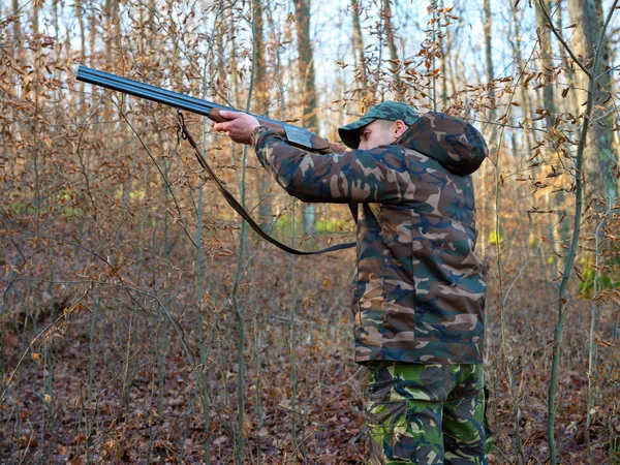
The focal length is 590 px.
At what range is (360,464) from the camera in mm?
4469

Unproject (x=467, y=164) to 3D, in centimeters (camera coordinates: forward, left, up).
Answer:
(264, -70, 30)

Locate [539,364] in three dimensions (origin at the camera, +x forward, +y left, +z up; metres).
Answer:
(5.77, -2.24, -1.28)

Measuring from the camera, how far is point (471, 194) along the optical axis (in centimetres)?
273

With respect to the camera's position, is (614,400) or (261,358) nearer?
(614,400)

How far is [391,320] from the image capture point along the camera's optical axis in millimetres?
2467

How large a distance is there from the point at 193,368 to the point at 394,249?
1.69m

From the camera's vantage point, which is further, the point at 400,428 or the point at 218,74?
the point at 218,74

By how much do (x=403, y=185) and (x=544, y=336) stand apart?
17.5 ft

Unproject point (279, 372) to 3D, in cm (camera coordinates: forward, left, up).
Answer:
(656, 34, -155)

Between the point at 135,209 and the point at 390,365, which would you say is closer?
the point at 390,365

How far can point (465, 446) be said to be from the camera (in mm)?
2672

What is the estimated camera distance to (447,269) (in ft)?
8.27

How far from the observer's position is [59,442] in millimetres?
4965

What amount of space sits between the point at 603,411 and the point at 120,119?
4.53m

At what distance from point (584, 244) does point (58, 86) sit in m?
6.82

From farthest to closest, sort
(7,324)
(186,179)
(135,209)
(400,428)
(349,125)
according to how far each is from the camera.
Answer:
(7,324) > (135,209) > (186,179) > (349,125) > (400,428)

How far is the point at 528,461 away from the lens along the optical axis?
13.0 ft

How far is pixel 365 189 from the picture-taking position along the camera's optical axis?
2.47 m

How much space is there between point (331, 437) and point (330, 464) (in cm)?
57

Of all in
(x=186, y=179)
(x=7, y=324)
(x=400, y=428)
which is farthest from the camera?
(x=7, y=324)

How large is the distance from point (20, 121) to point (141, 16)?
1.38m

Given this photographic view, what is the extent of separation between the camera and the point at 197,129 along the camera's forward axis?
19.4 ft
